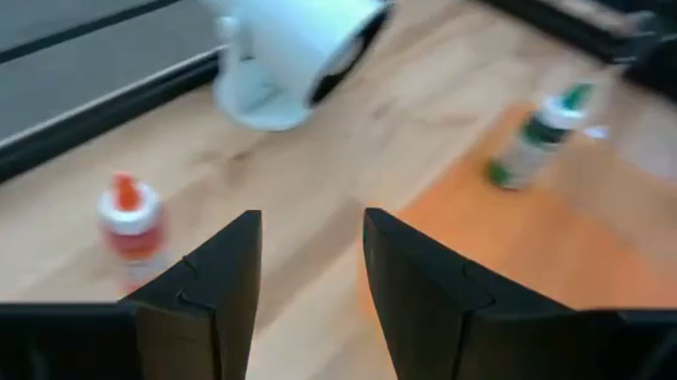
fingertips to the green-tipped bottle @ <558, 116>, forward component along the gripper's pointing direction only? 23.0 cm
Test item: indicate whether the green-tipped bottle @ <558, 116> is located left or right of the gripper. Right
